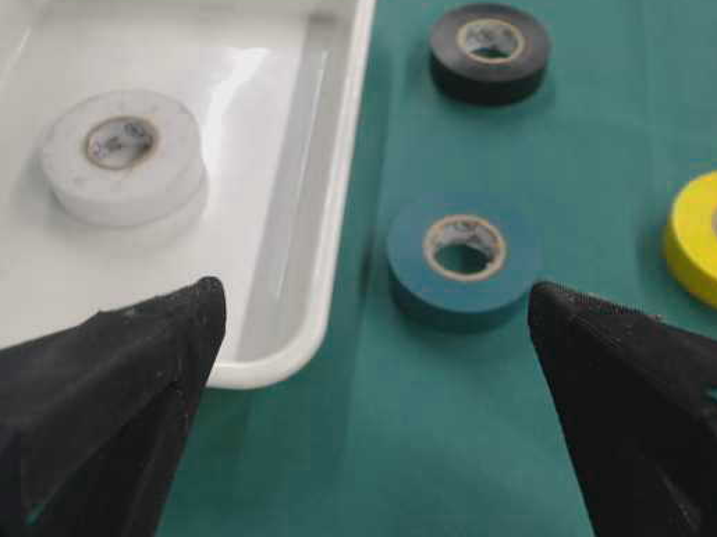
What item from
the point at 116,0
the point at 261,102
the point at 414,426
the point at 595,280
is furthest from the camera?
the point at 116,0

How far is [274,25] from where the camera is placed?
53.2 centimetres

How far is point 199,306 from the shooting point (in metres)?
0.148

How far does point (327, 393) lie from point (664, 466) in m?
0.282

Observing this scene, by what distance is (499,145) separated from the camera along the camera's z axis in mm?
476

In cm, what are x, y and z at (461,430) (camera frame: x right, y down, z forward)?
(4.4, 6.9, 37.6)

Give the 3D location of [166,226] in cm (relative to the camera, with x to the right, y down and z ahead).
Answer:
(-9.4, -2.1, 43.9)

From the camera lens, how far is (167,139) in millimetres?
445

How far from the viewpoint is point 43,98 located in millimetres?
495

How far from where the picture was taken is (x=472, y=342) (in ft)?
1.318

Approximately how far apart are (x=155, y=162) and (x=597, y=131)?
236 millimetres

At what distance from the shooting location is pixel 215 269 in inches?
16.69

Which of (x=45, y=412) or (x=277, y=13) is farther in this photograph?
(x=277, y=13)

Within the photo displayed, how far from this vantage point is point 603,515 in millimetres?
131

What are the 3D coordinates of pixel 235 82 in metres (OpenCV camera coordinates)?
(-0.069, -0.105, 0.503)

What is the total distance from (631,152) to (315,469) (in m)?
0.244

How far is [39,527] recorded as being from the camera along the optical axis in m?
0.094

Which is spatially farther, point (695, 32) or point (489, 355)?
point (695, 32)

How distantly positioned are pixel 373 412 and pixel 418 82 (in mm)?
211

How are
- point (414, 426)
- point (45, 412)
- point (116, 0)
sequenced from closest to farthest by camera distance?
point (45, 412)
point (414, 426)
point (116, 0)

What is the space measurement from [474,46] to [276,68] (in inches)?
4.48

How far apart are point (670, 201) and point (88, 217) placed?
29.2 cm

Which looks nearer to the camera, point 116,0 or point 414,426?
point 414,426
